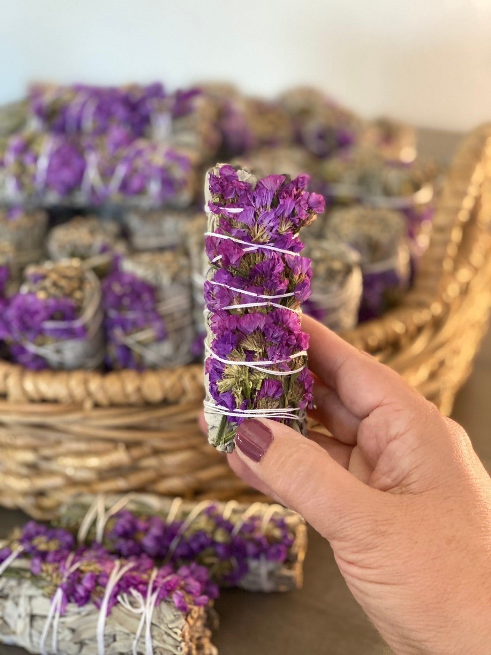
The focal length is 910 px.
**Question:** Before I do anything, I need to know how wide the white sage bundle near [255, 301] is. Measure in centimetres. Just the number.
**Answer:** 3.6

**Question:** Please, the length of the white sage bundle near [255, 301] (centimetres)? Just the number.
**Answer:** 10.0

**Question:** Report the depth value at the white sage bundle near [255, 301]. Measure in centimetres. Just the number.
**Answer:** 33.1

